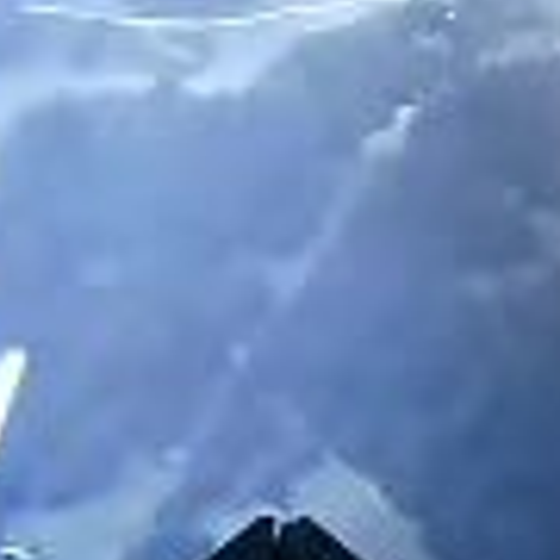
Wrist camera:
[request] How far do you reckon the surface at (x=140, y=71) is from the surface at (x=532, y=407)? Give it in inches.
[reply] 6.9
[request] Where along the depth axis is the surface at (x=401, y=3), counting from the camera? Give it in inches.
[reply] 20.0
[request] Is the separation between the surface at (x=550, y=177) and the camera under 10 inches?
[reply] no
